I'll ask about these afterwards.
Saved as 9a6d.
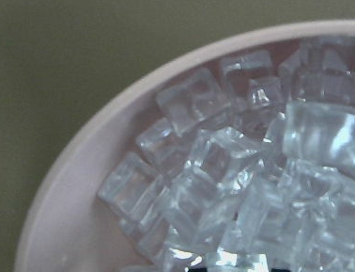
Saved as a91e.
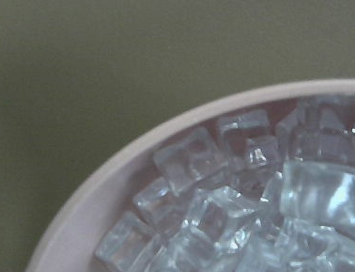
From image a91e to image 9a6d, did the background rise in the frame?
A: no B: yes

B: yes

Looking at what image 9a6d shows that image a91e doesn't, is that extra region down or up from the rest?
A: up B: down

B: down

